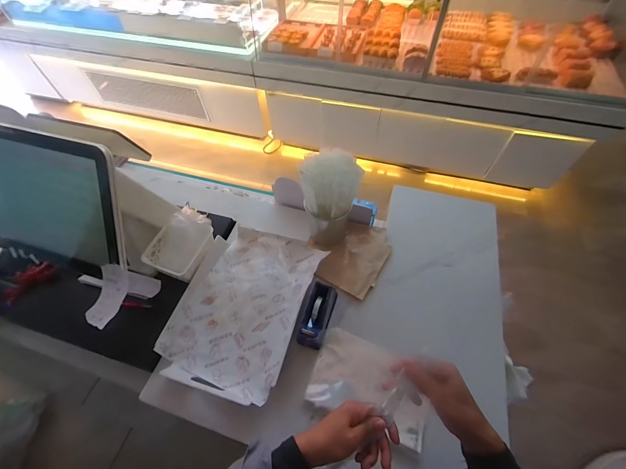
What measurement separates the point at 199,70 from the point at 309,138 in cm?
92.4

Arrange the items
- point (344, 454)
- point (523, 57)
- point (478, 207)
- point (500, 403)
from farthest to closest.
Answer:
point (523, 57) → point (478, 207) → point (500, 403) → point (344, 454)

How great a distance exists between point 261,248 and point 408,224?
0.416 meters

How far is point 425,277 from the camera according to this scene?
744 mm

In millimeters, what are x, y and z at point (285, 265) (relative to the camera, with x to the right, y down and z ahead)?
(-71, 79, 717)

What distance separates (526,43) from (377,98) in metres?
0.934

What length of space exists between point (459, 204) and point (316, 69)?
1.388 metres

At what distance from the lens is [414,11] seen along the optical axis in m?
1.865

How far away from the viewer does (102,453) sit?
4.515ft

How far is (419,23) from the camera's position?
195.6 centimetres

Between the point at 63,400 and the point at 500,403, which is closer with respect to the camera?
the point at 500,403

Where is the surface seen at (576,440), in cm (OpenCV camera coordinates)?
(113.7, 89.1, 120.3)

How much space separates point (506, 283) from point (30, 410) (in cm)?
245.0

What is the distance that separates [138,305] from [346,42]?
1851mm

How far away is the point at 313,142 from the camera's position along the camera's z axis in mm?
2179

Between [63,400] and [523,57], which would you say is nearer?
[63,400]

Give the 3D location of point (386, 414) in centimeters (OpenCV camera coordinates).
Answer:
(10.3, 25.3, 39.1)

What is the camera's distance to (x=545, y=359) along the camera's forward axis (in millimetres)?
1412

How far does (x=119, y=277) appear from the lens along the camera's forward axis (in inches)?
19.37

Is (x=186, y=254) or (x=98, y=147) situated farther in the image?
(x=186, y=254)

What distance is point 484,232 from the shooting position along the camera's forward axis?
2.420ft

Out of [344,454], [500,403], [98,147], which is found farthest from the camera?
[500,403]

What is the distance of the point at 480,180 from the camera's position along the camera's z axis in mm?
2104
